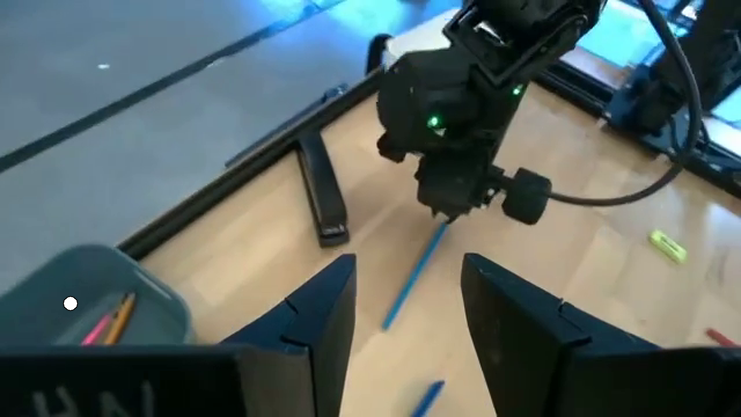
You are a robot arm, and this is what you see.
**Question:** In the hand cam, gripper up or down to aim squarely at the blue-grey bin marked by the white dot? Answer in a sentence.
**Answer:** The answer is down.

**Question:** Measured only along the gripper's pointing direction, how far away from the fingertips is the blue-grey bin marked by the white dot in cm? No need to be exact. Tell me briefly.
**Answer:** 20 cm more.

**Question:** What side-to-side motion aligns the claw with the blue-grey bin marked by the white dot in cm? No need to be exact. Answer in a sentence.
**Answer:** It comes to 29 cm left.

